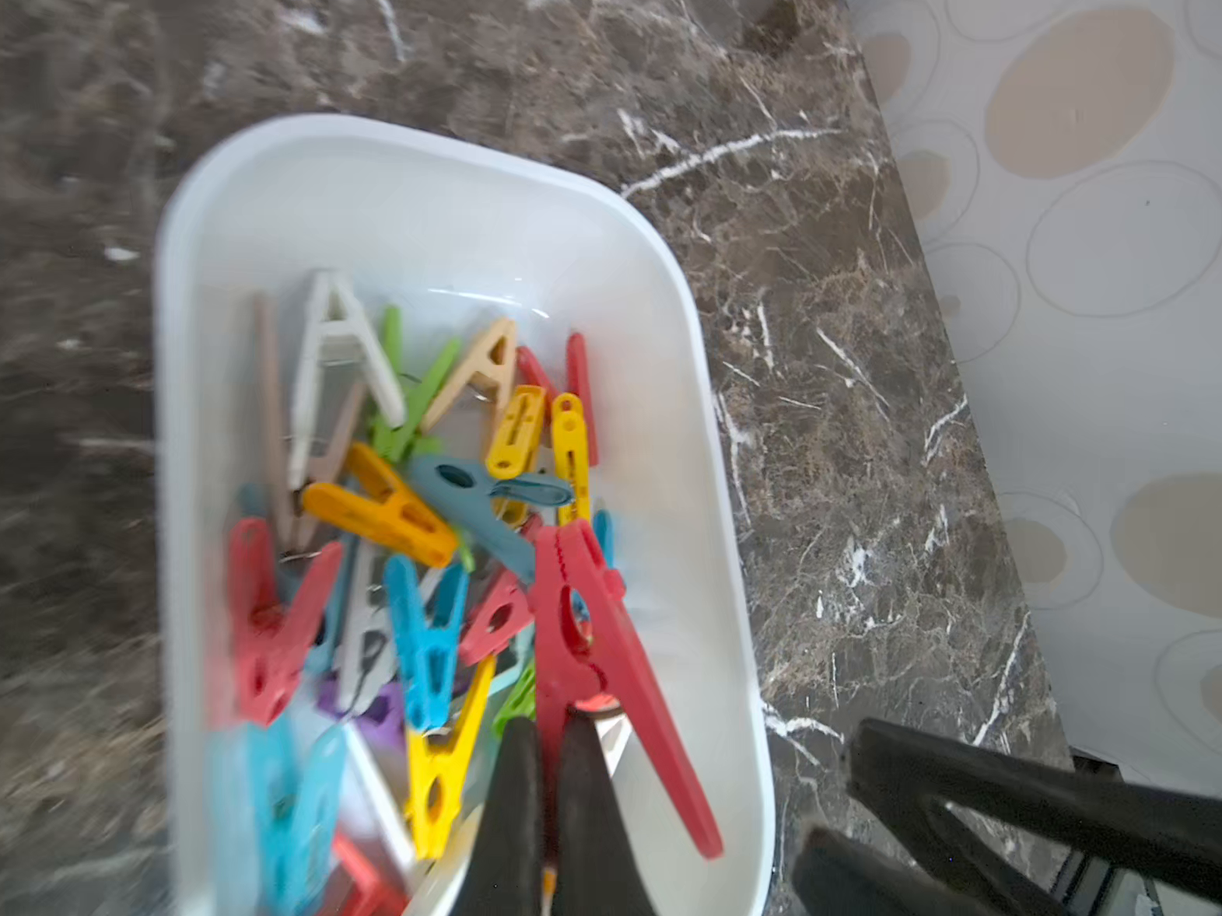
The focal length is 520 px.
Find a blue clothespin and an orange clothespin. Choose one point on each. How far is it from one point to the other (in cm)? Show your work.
Blue clothespin: at (295, 796), depth: about 15.5 cm
Orange clothespin: at (389, 515), depth: about 16.8 cm
Difference across the image: about 8.0 cm
Depth difference = 16.8 - 15.5 = 1.3 cm
Total distance = sqrt(difference across the image^2 + depth difference^2) = sqrt(8.0^2 + 1.3^2) = 8.1 cm
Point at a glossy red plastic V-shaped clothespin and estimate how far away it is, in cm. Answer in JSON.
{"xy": [502, 615], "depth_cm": 18.6}
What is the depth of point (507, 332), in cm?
21.6
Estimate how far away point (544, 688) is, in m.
0.090
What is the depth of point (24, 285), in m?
0.154
